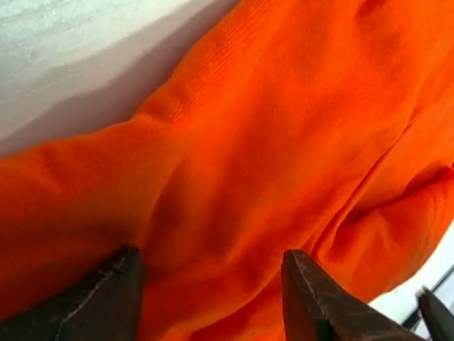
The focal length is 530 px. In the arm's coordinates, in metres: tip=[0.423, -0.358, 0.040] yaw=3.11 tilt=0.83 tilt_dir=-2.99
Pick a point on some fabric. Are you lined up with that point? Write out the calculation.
Fabric: at (323, 126)
Spot straight below the gripper: (195, 250)
Error right in the image ≈ 0.046 m
Error up in the image ≈ 0.022 m
Image right, in the arm's axes = (cos(yaw), sin(yaw)) = (cos(3.11), sin(3.11)) = (-1.000, 0.032)
Image up, in the arm's axes = (-sin(yaw), cos(yaw)) = (-0.032, -1.000)
Move = error right · image right + error up · image up = 0.046 · (-1.000, 0.032) + 0.022 · (-0.032, -1.000) = (-0.047, -0.021) m
Goal = tip + move = (0.423, -0.358) + (-0.047, -0.021) = (0.376, -0.379) m
Distance to move = √((-0.047)² + (-0.021)²) = 0.051 m
Lined up (within 0.02 m)? 0.051 ≥ 0.02, so no
